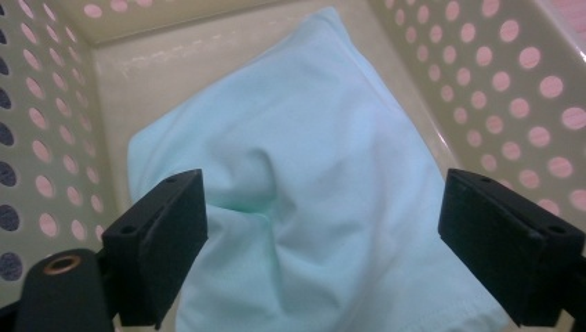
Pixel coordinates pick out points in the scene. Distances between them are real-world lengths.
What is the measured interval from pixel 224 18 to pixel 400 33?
119 mm

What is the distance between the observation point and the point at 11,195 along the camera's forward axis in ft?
0.314

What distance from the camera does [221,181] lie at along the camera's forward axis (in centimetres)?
13.3

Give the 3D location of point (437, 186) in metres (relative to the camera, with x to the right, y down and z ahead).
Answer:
(0.077, 0.011, 0.160)

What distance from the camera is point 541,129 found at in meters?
0.128

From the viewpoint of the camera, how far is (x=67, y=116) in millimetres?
140

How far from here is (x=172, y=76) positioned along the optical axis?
18.9 cm

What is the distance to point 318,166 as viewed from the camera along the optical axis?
0.418 ft

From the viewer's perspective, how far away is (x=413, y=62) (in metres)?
0.190

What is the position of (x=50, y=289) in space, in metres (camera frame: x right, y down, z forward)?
(-0.044, 0.022, 0.053)

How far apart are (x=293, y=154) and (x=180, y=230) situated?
0.061 metres

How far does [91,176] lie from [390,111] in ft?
0.505

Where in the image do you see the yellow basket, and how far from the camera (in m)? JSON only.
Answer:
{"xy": [525, 76], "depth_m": 0.128}

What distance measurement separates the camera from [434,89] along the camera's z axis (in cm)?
18.0

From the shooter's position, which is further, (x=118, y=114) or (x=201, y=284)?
(x=118, y=114)

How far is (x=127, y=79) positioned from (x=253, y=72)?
8.5 centimetres

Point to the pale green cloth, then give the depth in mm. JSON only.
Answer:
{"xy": [297, 180], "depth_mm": 123}

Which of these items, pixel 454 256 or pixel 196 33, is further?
pixel 196 33

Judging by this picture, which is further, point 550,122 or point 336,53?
point 336,53
